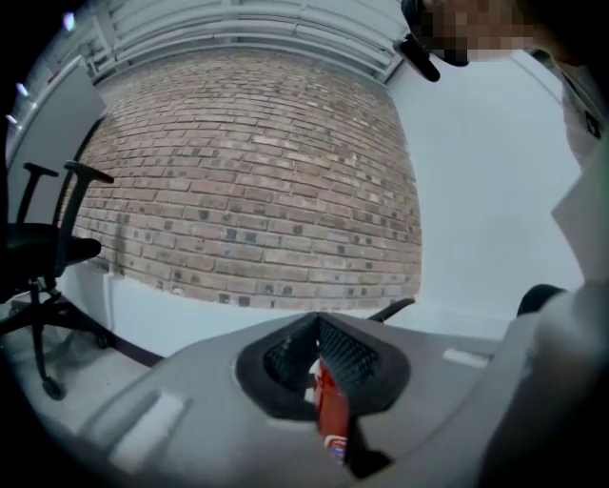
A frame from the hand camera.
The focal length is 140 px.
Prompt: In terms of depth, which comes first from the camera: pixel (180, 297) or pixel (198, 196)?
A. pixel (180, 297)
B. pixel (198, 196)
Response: A.

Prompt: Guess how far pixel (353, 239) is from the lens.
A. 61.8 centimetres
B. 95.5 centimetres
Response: A.

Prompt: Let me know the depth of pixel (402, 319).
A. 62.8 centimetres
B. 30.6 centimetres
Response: A.

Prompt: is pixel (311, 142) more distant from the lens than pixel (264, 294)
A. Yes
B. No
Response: A.

